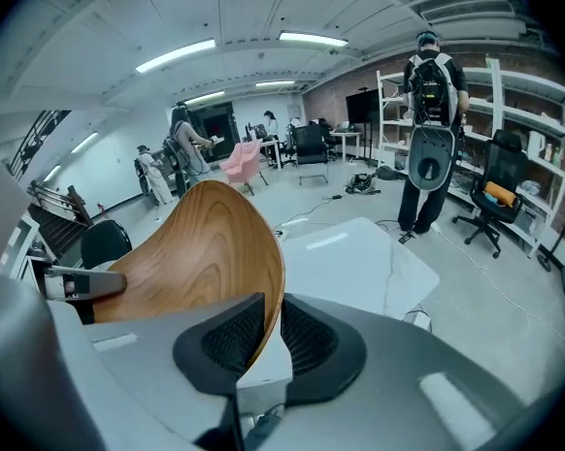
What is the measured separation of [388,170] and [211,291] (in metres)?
3.193

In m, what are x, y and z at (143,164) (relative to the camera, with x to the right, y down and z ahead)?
(-2.930, -1.287, 2.201)

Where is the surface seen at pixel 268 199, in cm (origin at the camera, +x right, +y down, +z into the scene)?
(-21.1, -39.6, 218.4)

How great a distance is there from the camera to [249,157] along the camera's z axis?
2255 mm

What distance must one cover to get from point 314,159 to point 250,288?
7.906 ft

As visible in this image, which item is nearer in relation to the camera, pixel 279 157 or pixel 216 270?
pixel 216 270

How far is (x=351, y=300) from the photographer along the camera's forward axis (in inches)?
16.69

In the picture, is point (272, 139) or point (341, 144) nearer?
point (272, 139)

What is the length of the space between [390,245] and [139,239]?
3.017 m

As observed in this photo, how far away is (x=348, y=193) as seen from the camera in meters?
1.996

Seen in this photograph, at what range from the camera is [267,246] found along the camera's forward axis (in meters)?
0.146

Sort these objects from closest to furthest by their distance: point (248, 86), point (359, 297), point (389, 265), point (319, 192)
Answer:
point (359, 297) → point (389, 265) → point (319, 192) → point (248, 86)

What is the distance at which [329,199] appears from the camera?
192.3cm

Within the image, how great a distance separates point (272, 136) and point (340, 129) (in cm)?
215.3

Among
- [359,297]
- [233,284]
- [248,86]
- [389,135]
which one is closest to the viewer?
[233,284]

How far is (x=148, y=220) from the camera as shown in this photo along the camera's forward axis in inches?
89.90

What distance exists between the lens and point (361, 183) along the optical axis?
2.071 metres

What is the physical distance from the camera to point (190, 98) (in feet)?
9.974

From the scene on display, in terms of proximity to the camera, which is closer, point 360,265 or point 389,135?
point 360,265

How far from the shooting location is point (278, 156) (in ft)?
10.457

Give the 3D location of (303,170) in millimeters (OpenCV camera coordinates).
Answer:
(495, -1285, 3279)

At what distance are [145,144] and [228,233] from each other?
484.1cm

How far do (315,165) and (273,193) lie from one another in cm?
182.9
